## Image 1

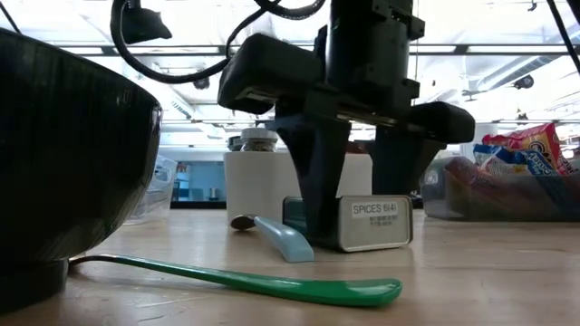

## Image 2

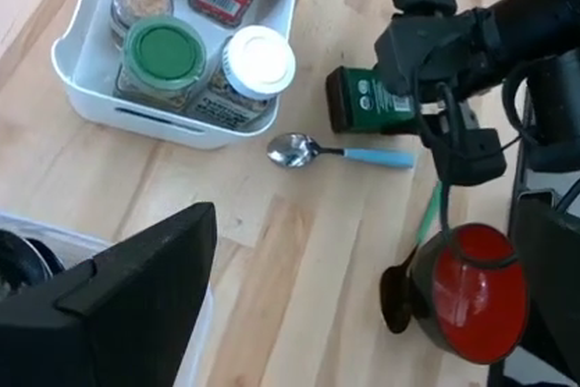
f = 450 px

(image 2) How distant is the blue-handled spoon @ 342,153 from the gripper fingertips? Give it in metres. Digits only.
0.31
